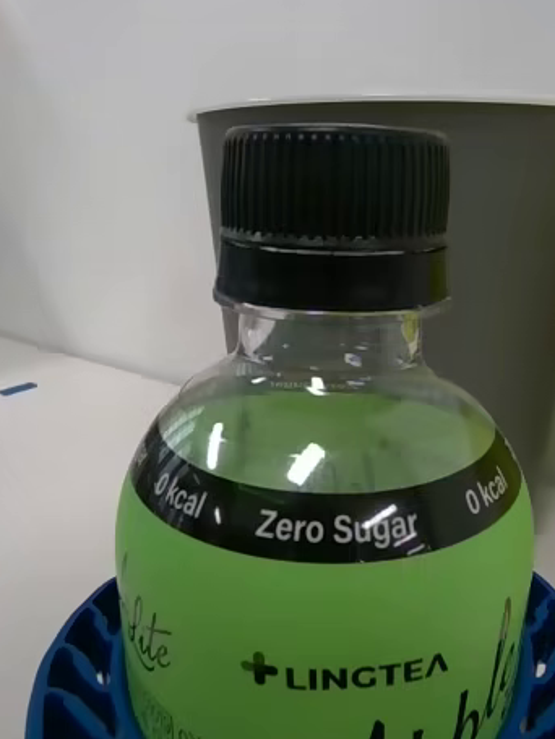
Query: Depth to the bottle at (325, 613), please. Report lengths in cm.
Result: 8.2 cm.
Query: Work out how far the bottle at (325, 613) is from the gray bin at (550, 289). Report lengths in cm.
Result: 21.1 cm.
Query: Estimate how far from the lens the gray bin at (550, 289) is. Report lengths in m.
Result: 0.253 m.
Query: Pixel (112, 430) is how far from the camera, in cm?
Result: 52.7 cm.
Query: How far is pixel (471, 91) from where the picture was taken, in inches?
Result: 14.5 in.
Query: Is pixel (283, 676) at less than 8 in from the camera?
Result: Yes.
